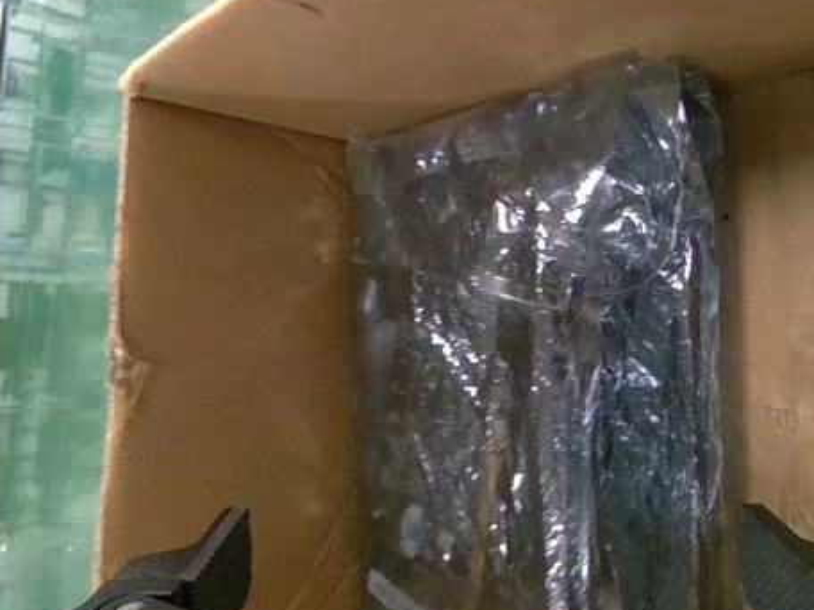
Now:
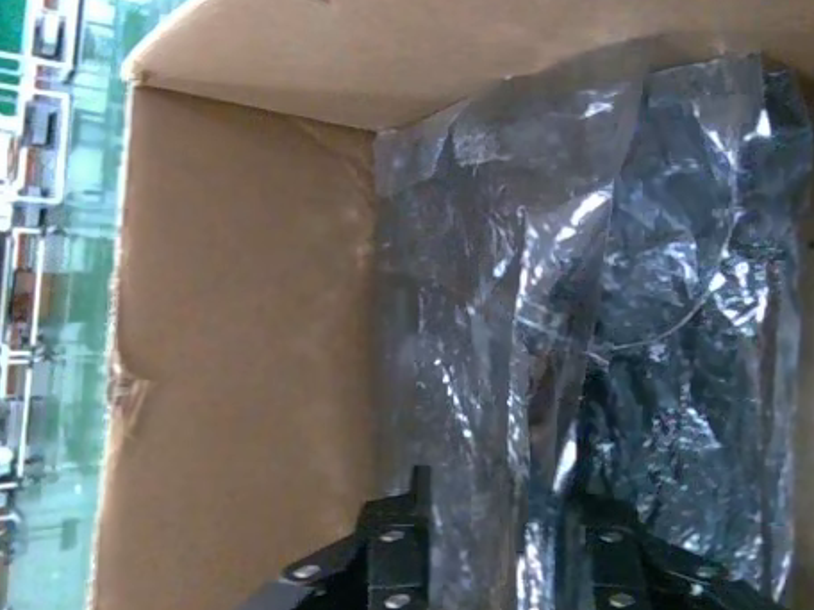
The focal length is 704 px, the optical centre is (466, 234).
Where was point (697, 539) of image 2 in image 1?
[644, 469]
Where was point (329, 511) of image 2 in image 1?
[307, 486]
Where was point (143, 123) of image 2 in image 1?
[139, 132]
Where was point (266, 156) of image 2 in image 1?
[248, 161]
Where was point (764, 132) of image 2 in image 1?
[683, 123]
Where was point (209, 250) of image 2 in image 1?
[199, 246]
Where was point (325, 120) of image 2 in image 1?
[300, 129]
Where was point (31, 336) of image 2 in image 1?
out of view
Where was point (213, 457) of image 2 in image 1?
[206, 436]
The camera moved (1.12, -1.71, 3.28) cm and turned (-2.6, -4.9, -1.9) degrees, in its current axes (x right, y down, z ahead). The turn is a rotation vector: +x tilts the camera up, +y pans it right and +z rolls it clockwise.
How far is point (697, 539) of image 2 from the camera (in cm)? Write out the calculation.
Match in image 1: (644, 469)
Lens distortion: small
With the camera's turn undone = (644, 469) rotated by (2.6, 4.9, 1.9) degrees = (699, 446)
Disparity in y = 446 − 539 = -93 px
Pixels from centre = 446 − 234 = 212 px
Depth = (focal length × move down − pixels from centre × move ahead) / disparity = (704 × (-1.71) − 212 × 3.28) / (-93) = (-1203.84 − 695.36) / (-93) = -1899.2 / (-93) = 20.4 cm
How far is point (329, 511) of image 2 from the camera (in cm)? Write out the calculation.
Match in image 1: (307, 486)
Lens distortion: small
With the camera's turn undone = (307, 486) rotated by (2.6, 4.9, 1.9) degrees = (364, 443)
Disparity in y = 443 − 511 = -68 px
Pixels from centre = 443 − 234 = 209 px
Depth = (focal length × move down − pixels from centre × move ahead) / disparity = (704 × (-1.71) − 209 × 3.28) / (-68) = (-1203.84 − 685.52) / (-68) = -1889.36 / (-68) = 27.8 cm
